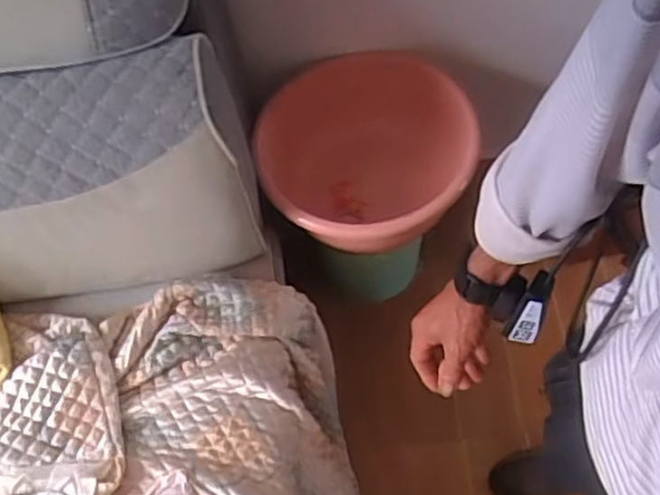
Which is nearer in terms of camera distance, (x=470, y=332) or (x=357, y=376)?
(x=470, y=332)

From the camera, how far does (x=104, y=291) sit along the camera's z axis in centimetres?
109.8

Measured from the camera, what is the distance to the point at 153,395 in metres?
0.996

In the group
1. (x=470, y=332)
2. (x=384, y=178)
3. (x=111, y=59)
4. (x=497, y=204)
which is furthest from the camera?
(x=384, y=178)

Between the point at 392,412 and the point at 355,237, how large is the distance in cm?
43.2

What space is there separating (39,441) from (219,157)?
0.463 meters

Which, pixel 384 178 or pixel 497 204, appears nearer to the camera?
pixel 497 204

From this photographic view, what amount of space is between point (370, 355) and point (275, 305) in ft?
1.191

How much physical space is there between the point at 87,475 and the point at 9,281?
33.2 centimetres

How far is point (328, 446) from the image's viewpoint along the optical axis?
3.438ft

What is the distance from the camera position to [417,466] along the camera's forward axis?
130.9 cm

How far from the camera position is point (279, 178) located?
1.184m

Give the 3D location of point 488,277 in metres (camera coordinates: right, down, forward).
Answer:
(0.138, 0.027, 0.593)

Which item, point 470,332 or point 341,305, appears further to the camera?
point 341,305

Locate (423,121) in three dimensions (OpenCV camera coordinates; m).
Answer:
(0.171, -0.225, 1.254)

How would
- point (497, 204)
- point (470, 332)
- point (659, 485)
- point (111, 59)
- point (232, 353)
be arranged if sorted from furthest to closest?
1. point (232, 353)
2. point (111, 59)
3. point (470, 332)
4. point (497, 204)
5. point (659, 485)

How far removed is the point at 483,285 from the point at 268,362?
0.505 meters

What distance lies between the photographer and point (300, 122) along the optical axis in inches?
46.20

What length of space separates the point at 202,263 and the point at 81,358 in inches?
8.87

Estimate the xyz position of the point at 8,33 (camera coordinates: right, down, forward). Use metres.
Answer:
(-0.395, -0.262, 0.882)

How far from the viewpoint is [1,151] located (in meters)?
0.904

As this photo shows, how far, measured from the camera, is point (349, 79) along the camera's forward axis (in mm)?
1190

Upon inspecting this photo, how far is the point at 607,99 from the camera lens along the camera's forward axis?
0.344 m
